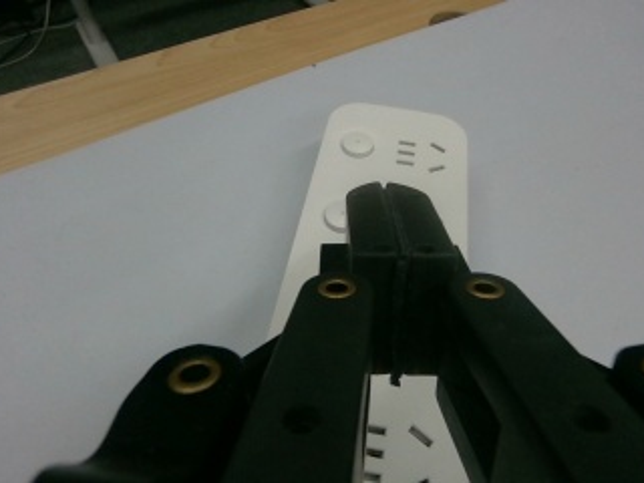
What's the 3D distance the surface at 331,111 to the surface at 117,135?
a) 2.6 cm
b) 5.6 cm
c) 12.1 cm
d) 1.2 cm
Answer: c) 12.1 cm
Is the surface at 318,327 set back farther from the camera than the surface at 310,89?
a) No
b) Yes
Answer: a) No
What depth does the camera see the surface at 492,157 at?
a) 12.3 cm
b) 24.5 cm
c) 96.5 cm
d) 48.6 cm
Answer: b) 24.5 cm
